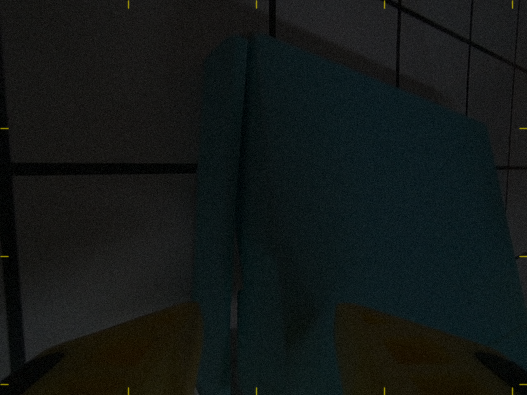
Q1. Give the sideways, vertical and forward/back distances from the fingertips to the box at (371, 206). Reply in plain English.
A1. Using the gripper's own axes, the move from the fingertips to the box at (371, 206) is 0.043 meters right, 0.010 meters up and 0.051 meters forward.

